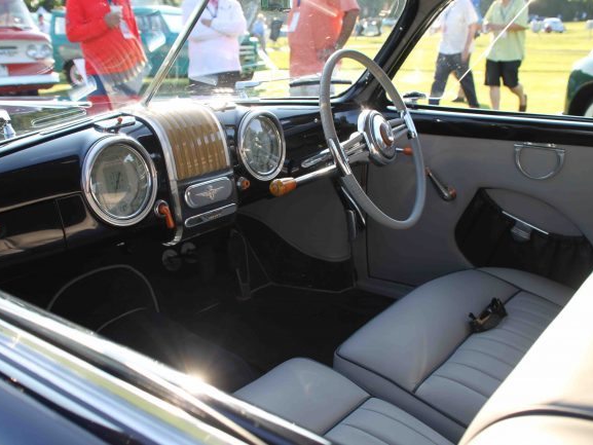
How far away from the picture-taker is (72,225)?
1.74 m

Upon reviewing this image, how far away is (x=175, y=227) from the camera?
6.44ft

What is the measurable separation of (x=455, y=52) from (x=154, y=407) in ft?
7.42

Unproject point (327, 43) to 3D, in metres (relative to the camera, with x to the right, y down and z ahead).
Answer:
(0.12, -0.69, 2.43)

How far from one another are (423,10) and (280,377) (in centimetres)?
157

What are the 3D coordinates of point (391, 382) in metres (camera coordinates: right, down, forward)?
(0.24, 0.41, 1.62)

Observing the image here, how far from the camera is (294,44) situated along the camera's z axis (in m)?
2.38

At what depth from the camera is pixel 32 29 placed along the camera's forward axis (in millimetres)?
2338

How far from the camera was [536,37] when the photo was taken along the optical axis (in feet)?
8.88

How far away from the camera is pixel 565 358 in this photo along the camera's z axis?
81 cm

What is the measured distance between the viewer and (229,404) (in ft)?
2.41

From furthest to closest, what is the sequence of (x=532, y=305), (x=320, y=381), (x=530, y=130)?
(x=530, y=130) → (x=532, y=305) → (x=320, y=381)

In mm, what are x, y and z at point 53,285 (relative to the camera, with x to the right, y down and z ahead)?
(-845, 218, 2179)

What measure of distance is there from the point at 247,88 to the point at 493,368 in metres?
1.35

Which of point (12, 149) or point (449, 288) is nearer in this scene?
point (12, 149)

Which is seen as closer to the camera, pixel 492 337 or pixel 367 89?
pixel 492 337

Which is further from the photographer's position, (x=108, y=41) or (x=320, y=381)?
(x=108, y=41)

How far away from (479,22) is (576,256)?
3.21 feet

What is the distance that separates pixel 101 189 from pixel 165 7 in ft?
2.69

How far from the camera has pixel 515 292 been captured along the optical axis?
6.84ft

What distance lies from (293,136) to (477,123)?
72 cm

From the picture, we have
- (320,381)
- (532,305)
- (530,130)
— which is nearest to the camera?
(320,381)

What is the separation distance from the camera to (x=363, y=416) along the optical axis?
1462 mm
